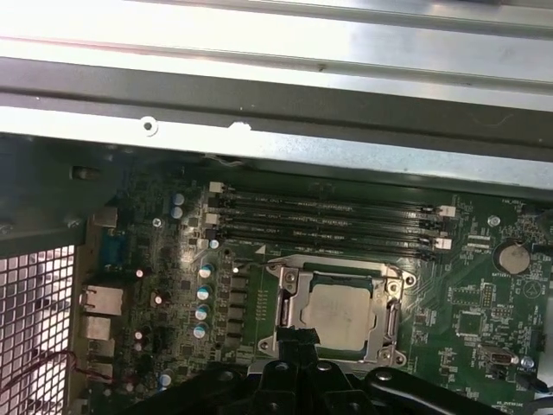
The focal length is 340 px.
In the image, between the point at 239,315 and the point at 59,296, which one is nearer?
the point at 59,296

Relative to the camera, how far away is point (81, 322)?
213 mm

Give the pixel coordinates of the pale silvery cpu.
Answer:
[337, 314]

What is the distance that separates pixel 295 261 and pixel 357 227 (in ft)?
0.16

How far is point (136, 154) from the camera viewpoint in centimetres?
18.7

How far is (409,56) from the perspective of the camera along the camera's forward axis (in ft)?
0.84

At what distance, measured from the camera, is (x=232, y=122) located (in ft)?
0.28

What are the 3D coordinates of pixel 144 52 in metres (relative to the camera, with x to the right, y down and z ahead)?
(-0.097, -0.118, 0.251)

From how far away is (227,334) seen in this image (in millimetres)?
240

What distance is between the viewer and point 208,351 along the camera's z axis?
0.795ft

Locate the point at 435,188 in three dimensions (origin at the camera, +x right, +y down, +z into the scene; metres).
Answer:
(0.109, -0.016, 0.233)

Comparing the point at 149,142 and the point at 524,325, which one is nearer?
the point at 149,142

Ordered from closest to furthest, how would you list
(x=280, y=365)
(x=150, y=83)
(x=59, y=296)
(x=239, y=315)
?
(x=150, y=83)
(x=280, y=365)
(x=59, y=296)
(x=239, y=315)

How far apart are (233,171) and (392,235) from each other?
4.65 inches

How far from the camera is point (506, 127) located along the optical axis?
0.08m

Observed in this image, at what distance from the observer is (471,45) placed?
0.830ft

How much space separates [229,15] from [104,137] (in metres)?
0.21

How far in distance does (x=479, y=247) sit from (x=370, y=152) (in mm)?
196
